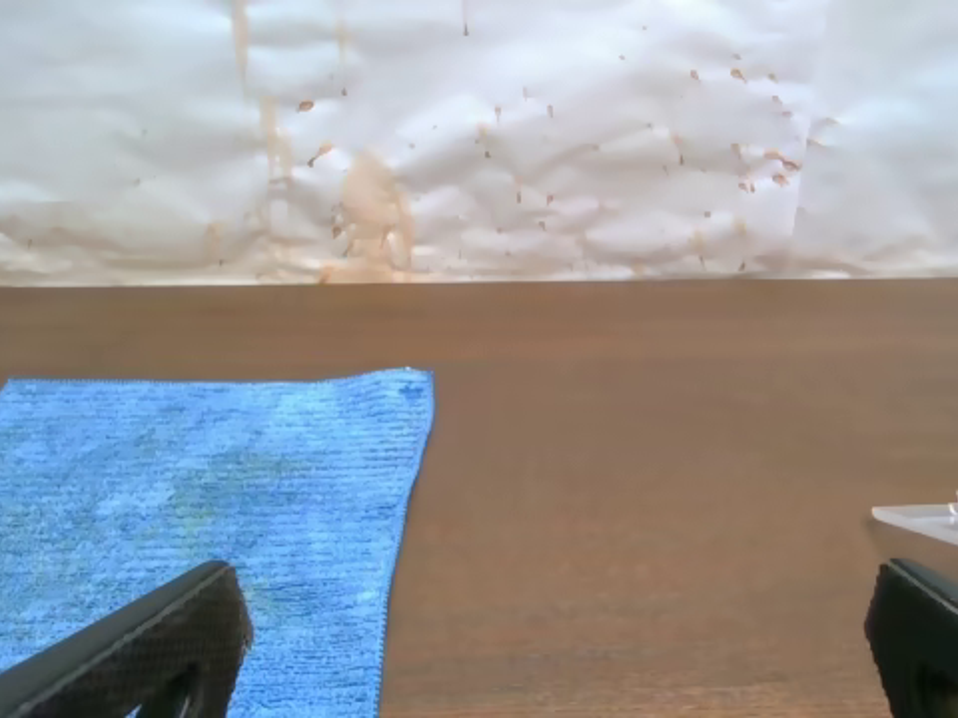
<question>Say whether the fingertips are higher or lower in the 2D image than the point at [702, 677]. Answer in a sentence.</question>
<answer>The fingertips are higher in the 2D image.</answer>
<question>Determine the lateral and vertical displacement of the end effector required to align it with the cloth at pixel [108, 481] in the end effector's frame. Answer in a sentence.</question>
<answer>Go 25.7 cm left and 14.8 cm down.</answer>
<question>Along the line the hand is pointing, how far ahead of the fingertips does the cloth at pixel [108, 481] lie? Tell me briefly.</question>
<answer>20.6 cm more.</answer>
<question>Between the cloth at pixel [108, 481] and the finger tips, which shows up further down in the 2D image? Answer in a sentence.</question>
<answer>The finger tips are further down in the 2D image.</answer>
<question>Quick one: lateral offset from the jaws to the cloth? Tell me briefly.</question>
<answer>Roughly 25.7 cm left.</answer>
